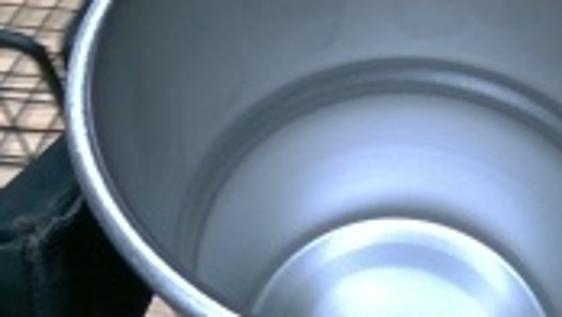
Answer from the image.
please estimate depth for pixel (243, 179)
110 mm

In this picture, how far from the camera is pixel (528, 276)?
120 mm

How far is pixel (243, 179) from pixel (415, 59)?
33 mm

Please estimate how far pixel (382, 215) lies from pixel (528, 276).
28 mm

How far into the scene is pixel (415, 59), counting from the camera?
112 mm

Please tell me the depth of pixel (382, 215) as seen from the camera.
131 mm

